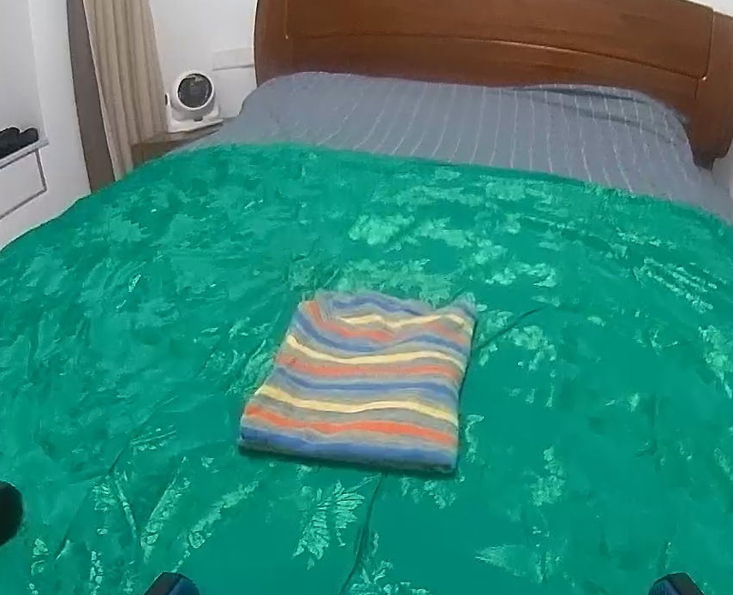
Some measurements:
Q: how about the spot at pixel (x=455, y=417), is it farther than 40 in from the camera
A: no
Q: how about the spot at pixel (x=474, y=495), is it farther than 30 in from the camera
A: no
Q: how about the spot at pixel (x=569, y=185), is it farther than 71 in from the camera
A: no
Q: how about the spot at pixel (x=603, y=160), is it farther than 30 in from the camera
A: yes
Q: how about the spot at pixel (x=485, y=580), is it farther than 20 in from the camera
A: no
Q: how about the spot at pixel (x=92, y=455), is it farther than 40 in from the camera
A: no
